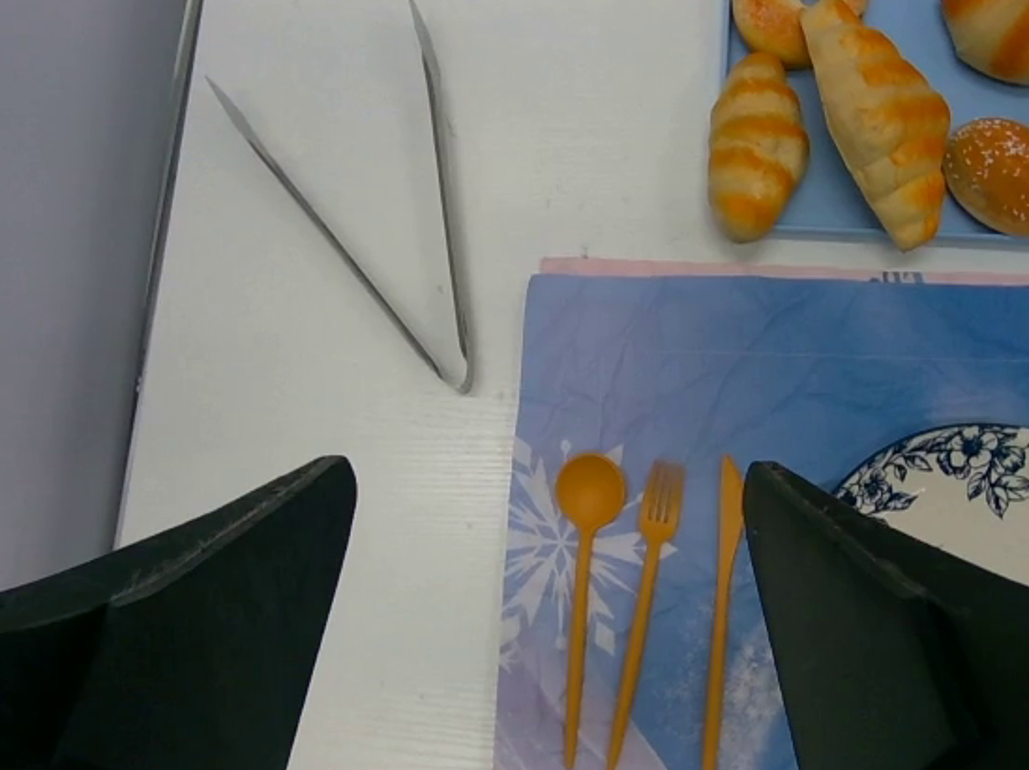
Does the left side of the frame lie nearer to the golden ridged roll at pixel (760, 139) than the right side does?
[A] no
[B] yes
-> [A] no
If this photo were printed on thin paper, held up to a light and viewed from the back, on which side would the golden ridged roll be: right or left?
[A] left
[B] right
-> [A] left
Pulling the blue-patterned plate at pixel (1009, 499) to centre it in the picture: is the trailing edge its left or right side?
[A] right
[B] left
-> [A] right
